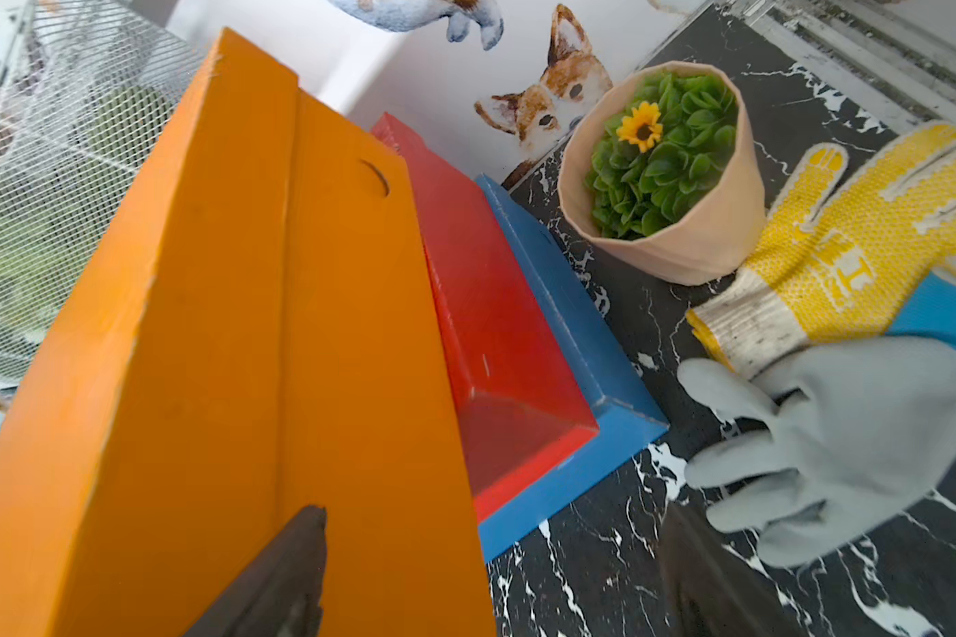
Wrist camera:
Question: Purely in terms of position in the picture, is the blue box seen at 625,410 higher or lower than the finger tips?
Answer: higher

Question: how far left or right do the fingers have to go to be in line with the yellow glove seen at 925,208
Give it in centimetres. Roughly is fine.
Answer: right by 28 cm

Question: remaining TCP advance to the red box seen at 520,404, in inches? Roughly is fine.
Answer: 4 in

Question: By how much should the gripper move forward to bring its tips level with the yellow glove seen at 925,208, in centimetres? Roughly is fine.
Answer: 22 cm

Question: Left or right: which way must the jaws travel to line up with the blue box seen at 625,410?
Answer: right

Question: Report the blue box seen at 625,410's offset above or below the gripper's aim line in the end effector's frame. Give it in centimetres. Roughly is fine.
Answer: down by 13 cm

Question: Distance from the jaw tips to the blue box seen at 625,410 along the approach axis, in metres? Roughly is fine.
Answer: 0.17 m

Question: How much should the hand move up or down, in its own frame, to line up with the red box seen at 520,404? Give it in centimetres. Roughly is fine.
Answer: down by 7 cm

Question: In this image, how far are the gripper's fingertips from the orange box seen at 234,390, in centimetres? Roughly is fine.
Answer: 8 cm

